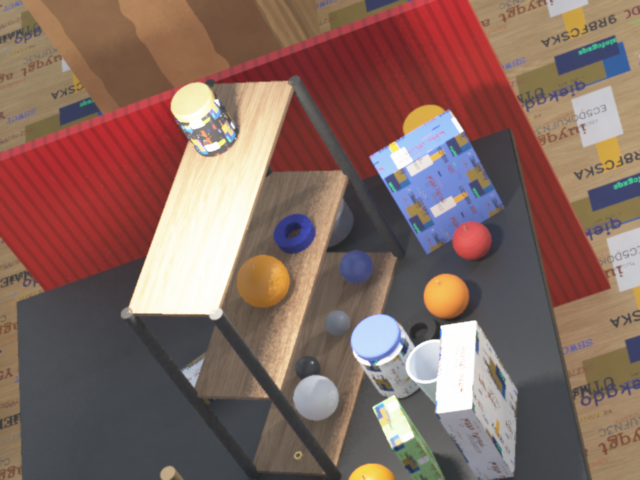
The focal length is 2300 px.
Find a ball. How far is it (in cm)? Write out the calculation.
Position in the image: (337, 323)
Edge pixels: (337, 310), (337, 335)
Size in the image = 335 - 310 = 25 px
True size ≈ 4.2 cm
Depth = focal length × true size / size in the image = 2300 × 4.2 / 25 = 386.4 cm
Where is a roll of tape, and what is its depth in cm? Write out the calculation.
Position in the image: (299, 239)
Edge pixels: (278, 244), (311, 222)
Size in the image = √((311 - 278)² + (244 - 222)²) = 40 px
True size ≈ 6.4 cm
Depth = focal length × true size / size in the image = 2300 × 6.4 / 40 = 368.0 cm
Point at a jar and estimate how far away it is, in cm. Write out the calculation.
Position in the image: (204, 119)
Edge pixels: (183, 88), (225, 151)
Size in the image = √((225 - 183)² + (151 - 88)²) = 76 px
True size ≈ 11.7 cm
Depth = focal length × true size / size in the image = 2300 × 11.7 / 76 = 354.1 cm
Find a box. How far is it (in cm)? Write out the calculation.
Position in the image: (476, 401)
Edge pixels: (473, 472), (479, 326)
Size in the image = √((479 - 473)² + (472 - 326)²) = 146 px
True size ≈ 23.0 cm
Depth = focal length × true size / size in the image = 2300 × 23.0 / 146 = 362.3 cm
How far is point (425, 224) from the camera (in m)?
3.847
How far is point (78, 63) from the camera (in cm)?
483.7
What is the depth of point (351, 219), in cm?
399.7
